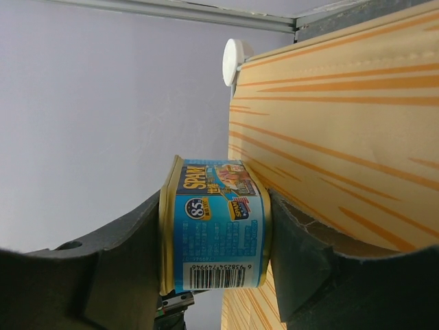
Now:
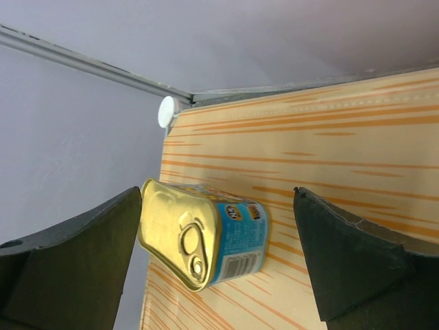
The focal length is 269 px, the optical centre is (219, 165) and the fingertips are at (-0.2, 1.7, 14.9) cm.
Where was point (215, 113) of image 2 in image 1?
[279, 65]
